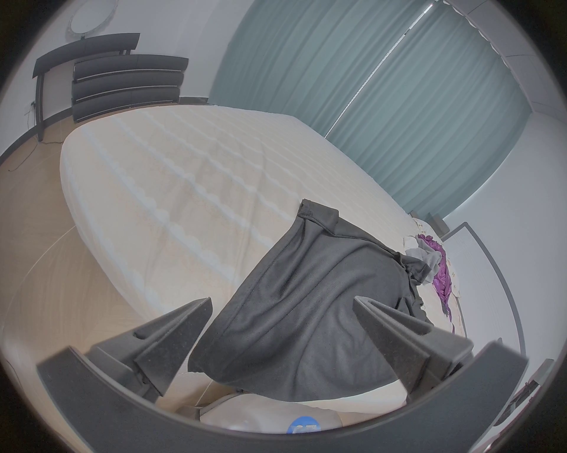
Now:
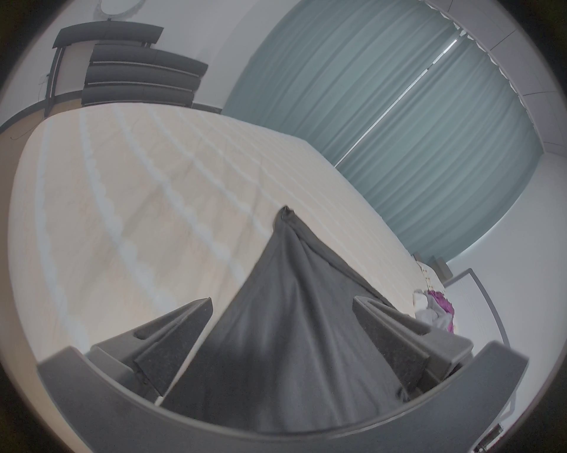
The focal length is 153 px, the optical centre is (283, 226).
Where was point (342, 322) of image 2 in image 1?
[332, 231]
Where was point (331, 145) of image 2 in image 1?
[319, 117]
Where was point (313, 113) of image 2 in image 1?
[298, 89]
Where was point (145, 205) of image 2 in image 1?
[201, 168]
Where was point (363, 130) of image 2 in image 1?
[348, 99]
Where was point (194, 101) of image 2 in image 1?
[180, 95]
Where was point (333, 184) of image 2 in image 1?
[322, 151]
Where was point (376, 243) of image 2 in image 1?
[364, 195]
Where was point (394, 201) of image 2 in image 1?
[386, 163]
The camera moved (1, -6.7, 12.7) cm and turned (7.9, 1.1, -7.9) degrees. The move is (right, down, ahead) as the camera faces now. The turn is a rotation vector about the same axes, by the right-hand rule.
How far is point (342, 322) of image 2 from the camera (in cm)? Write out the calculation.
In image 1: (332, 231)
Lens distortion: too large to triangulate
Depth by eye ≈ 18.5 cm
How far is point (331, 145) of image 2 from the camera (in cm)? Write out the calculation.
In image 1: (319, 117)
Lens distortion: too large to triangulate
Depth by eye ≈ 135.5 cm
